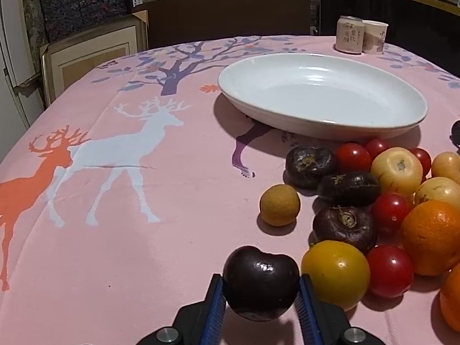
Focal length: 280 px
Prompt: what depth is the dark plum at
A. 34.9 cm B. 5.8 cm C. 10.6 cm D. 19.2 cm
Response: C. 10.6 cm

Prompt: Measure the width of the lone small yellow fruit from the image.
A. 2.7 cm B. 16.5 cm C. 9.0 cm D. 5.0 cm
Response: A. 2.7 cm

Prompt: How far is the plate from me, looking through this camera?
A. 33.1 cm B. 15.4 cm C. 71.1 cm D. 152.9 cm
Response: A. 33.1 cm

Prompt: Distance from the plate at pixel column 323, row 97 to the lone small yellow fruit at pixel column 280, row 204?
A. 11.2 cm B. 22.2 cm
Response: B. 22.2 cm

